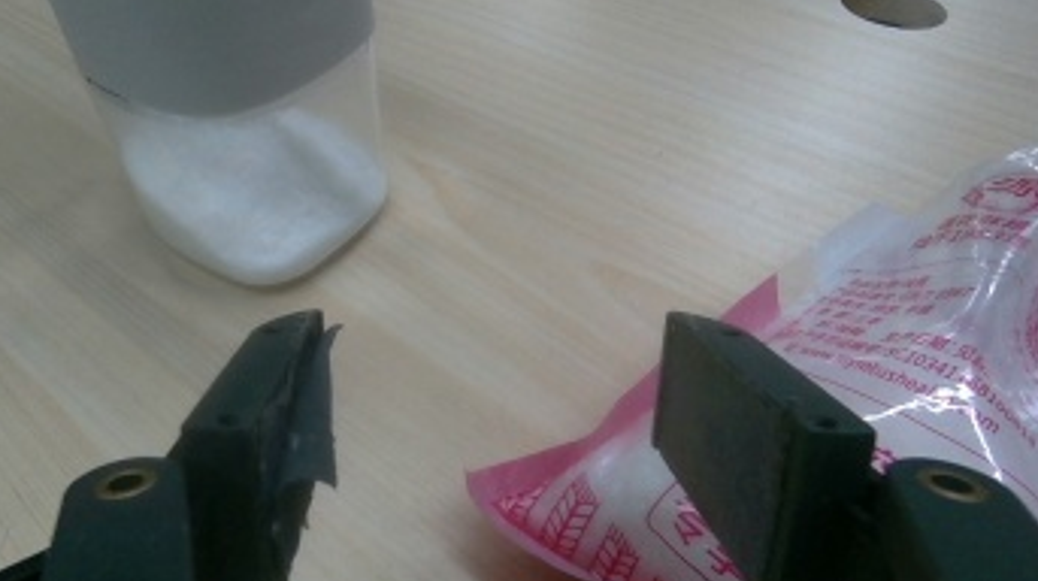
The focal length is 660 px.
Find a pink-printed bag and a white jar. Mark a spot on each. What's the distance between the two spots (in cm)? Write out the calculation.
Pink-printed bag: at (924, 328), depth: about 13.5 cm
White jar: at (216, 34), depth: about 14.7 cm
Offset in the image plane: about 16.4 cm
Depth offset = 14.7 - 13.5 = 1.2 cm
Straight-line distance = sqrt(offset in the image plane^2 + depth offset^2) = sqrt(16.4^2 + 1.2^2) = 16.4 cm
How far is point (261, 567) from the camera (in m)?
0.072
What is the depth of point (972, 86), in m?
0.288
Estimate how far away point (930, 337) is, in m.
0.133
